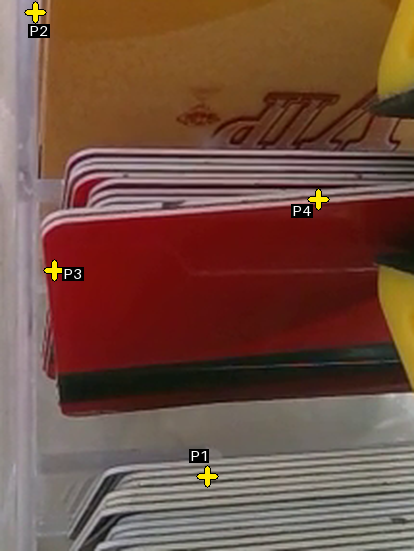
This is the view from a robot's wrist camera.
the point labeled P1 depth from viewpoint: 9 cm.
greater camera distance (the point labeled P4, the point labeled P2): The point labeled P2.
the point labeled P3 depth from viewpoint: 8 cm.
